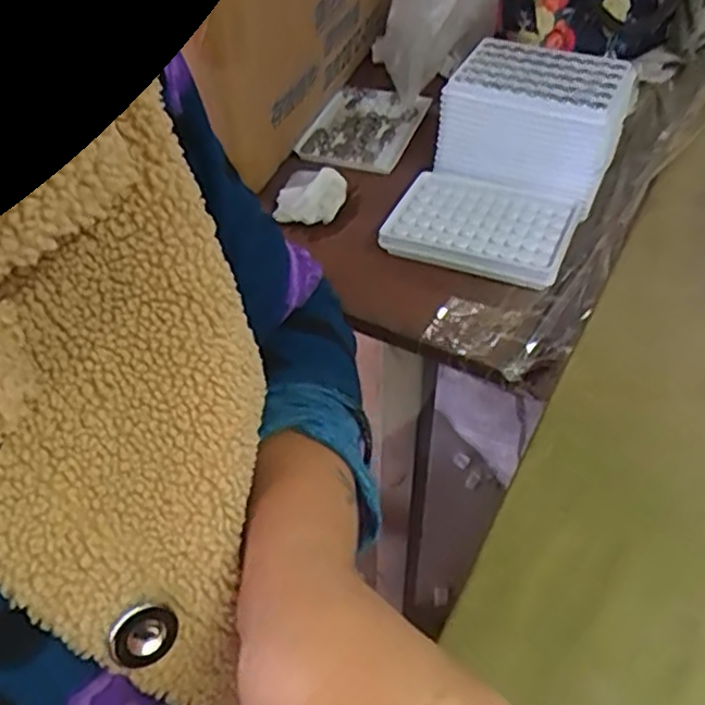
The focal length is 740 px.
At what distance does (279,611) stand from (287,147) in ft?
1.571

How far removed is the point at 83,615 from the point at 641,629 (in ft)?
0.745

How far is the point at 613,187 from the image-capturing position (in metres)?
0.595

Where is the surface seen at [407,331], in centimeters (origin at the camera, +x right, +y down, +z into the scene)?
(3.7, -1.4, 50.2)

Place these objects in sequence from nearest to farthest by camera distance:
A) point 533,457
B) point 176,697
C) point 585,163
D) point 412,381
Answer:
1. point 176,697
2. point 533,457
3. point 585,163
4. point 412,381

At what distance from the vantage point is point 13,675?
246 millimetres

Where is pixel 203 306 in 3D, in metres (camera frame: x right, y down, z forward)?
(-0.052, -0.016, 0.256)

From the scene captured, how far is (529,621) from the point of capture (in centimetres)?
32.0

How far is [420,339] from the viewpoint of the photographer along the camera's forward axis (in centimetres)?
49.3

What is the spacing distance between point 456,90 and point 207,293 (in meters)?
0.378

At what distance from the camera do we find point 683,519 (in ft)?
1.157

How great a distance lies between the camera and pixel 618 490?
36.6 cm

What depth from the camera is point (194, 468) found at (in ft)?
0.860

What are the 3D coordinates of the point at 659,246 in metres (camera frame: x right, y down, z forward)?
(0.203, -0.070, 0.486)

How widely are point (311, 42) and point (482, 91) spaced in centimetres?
16.0

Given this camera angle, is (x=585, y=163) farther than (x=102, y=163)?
Yes

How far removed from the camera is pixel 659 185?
52.8 cm

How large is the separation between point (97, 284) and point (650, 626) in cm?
26.6

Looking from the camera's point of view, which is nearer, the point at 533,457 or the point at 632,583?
the point at 632,583

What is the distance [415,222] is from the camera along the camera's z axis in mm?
553

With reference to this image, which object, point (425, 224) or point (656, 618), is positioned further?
point (425, 224)

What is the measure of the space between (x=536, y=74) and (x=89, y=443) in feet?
1.481

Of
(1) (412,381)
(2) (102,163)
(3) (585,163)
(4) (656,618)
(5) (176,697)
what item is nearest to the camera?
(2) (102,163)
